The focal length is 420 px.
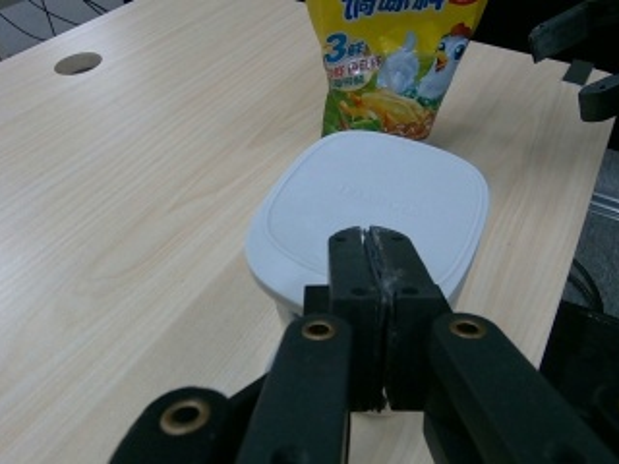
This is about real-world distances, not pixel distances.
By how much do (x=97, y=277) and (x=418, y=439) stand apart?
0.711 ft

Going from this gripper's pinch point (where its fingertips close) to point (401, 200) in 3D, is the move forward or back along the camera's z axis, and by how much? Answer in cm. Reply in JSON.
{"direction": "forward", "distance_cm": 3.7}

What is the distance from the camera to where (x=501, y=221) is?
0.29 meters

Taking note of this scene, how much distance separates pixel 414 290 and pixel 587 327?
426 millimetres

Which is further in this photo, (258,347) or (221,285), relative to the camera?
(221,285)

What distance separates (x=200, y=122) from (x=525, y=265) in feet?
0.97

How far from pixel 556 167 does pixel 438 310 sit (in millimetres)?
308

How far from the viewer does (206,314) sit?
25.5 cm

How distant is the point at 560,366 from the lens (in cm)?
36.3

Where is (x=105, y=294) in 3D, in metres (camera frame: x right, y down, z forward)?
(-0.127, 0.039, 0.268)

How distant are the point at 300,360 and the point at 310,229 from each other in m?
0.08

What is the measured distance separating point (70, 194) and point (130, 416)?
0.19 metres

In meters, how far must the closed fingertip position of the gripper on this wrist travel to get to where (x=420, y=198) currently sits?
0.05

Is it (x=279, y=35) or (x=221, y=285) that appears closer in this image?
(x=221, y=285)

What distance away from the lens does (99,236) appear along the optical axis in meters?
0.30

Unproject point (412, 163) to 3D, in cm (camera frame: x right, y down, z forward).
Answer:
(4.1, -2.7, 16.2)

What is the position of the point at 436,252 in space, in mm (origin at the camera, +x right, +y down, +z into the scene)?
(41, 7, 134)

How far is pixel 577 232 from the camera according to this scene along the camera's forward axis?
27.9 centimetres

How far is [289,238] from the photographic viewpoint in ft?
0.46

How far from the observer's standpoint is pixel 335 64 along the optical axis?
0.946ft

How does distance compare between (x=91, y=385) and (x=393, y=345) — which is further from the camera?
(x=91, y=385)

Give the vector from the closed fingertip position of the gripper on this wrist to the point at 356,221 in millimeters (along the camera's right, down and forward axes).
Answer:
(1, -11, 32)

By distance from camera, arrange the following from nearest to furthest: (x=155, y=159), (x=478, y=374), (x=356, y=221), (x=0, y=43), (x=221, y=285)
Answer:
(x=478, y=374) < (x=356, y=221) < (x=221, y=285) < (x=155, y=159) < (x=0, y=43)

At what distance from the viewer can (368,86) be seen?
29.4cm

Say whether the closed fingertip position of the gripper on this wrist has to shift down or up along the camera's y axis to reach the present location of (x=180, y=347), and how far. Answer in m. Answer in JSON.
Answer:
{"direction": "down", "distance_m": 0.058}

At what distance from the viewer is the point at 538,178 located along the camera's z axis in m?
0.32

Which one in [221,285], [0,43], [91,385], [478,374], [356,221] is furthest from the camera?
[0,43]
